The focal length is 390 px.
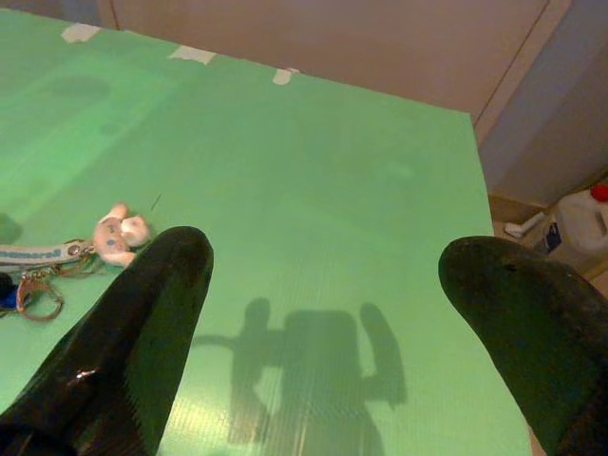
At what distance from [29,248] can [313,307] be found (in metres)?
0.194

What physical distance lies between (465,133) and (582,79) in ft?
1.822

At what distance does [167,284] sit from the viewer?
73 mm

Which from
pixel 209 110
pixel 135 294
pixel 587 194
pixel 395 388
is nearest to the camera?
pixel 135 294

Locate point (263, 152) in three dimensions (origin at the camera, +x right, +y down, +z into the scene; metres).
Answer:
(-0.039, -0.070, 0.376)

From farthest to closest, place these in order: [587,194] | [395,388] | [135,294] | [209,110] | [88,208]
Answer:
[587,194] > [209,110] > [88,208] > [395,388] > [135,294]

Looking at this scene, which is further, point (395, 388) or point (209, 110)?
point (209, 110)

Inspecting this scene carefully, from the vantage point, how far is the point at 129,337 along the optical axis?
2.40 inches

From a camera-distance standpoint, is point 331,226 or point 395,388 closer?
point 395,388

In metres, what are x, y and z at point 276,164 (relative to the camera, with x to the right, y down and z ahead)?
(-0.026, -0.056, 0.367)

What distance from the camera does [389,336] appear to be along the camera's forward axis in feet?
0.864

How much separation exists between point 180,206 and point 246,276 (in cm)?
8.6

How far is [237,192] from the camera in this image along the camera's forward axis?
334 millimetres

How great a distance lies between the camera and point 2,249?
24.9cm

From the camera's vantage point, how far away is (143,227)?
0.893 feet

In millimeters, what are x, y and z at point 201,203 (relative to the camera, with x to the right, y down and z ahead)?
(-84, -17, 318)

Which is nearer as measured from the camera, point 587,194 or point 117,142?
point 117,142

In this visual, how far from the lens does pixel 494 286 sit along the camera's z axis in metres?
0.081

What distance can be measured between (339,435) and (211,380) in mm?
80

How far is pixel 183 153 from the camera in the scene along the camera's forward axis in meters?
0.356

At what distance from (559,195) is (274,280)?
3.325 feet

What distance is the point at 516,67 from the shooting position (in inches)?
31.73
